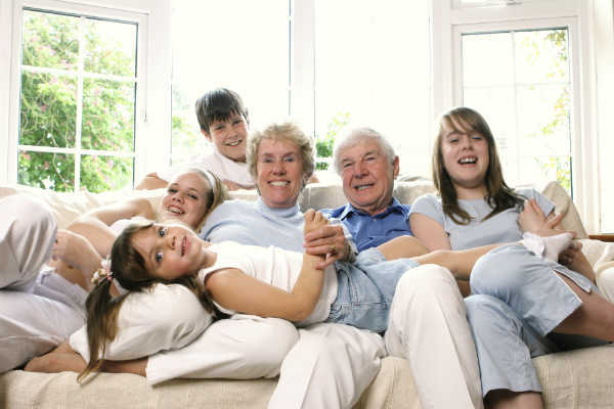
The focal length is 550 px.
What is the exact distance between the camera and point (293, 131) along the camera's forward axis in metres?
1.77

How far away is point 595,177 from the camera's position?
11.6ft

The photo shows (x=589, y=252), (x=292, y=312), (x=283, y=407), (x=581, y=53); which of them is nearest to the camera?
(x=283, y=407)

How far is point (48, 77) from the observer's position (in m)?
3.35

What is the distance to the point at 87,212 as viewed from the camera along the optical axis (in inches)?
71.3

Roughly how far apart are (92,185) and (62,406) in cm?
253

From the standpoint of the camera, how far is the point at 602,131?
3.43 metres

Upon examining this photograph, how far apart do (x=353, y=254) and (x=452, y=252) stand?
0.28 metres

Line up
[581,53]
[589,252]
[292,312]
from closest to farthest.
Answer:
[292,312]
[589,252]
[581,53]

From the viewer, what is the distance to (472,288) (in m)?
1.30

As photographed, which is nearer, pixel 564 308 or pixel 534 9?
pixel 564 308

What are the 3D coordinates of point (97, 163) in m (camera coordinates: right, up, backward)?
(-1.31, 0.26, -3.43)

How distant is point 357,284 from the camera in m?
1.36

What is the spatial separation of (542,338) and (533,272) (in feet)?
0.55

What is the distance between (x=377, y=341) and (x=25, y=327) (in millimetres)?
762

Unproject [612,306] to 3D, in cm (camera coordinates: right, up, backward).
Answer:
(64, -21, -115)

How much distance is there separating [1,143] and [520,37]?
11.1ft

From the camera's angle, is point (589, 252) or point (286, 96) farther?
point (286, 96)

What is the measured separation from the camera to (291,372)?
107cm

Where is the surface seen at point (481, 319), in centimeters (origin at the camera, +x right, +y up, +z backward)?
(36, -24, -112)

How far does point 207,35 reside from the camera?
12.1ft

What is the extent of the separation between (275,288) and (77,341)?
435 millimetres

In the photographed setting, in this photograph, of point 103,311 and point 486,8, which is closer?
point 103,311
